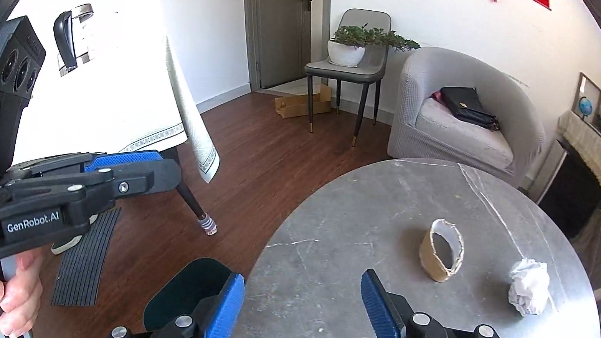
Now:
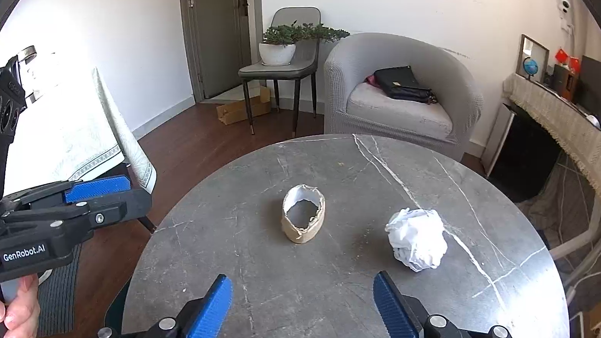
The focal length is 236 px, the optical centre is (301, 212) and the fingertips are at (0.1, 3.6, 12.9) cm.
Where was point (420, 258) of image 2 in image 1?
[534, 306]
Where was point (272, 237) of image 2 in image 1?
[412, 272]
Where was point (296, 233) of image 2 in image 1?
[444, 273]
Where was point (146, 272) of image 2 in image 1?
[261, 300]
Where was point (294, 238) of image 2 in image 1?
[438, 277]
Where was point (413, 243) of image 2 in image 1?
[533, 293]
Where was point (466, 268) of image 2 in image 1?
[550, 315]
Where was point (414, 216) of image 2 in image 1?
[531, 267]
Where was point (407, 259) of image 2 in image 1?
[524, 306]
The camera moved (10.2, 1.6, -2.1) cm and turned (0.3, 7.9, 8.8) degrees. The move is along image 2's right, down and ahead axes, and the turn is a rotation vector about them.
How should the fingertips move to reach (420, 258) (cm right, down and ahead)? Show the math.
In image 1: (534, 306)
Lens distortion: too large to triangulate
Estimated depth: about 16.0 cm
Right of the camera: about 9.0 cm
Down from the camera: about 3.5 cm
Offset = (right, down, depth) - fingertips = (9.0, 3.5, 16.0) - (0.1, 3.6, 12.9) = (8.9, -0.1, 3.1) cm
Would the fingertips close on that exact spot? no
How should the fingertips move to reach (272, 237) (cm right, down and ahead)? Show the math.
In image 1: (412, 272)
Lens distortion: too large to triangulate
Estimated depth: about 21.1 cm
Right of the camera = (x - centre x) * depth / focal length = (272 - 301) * 21.1 / 236 = -2.6 cm
Down from the camera = (y - centre y) * depth / focal length = (237 - 212) * 21.1 / 236 = 2.2 cm
Offset = (right, down, depth) - fingertips = (-2.6, 2.2, 21.1) - (0.1, 3.6, 12.9) = (-2.7, -1.4, 8.2) cm
Would the fingertips close on that exact spot? no
